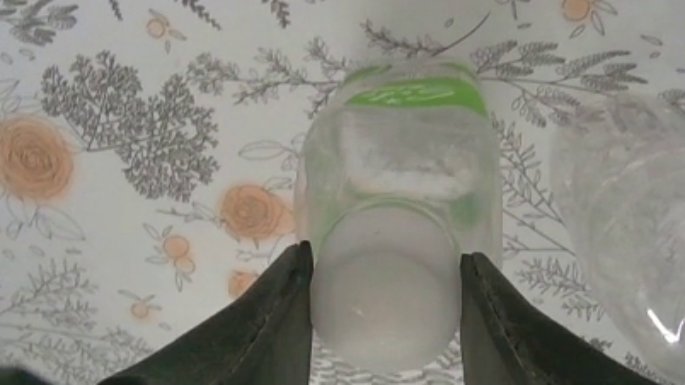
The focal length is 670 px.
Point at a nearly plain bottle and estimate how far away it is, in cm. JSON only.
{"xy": [387, 220], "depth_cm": 14.5}
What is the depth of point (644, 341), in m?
0.178
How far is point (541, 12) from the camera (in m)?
0.268
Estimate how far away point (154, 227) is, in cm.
31.6
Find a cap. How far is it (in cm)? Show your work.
Position in the image: (387, 281)
Endpoints: (385, 205), (385, 372)
Size in pixels = 372 − 205 = 167 px
Real size ≈ 3.6 cm
Distance from the camera = focal length × real size ÷ size in pixels = 670 × 3.6 ÷ 167 = 14.4 cm
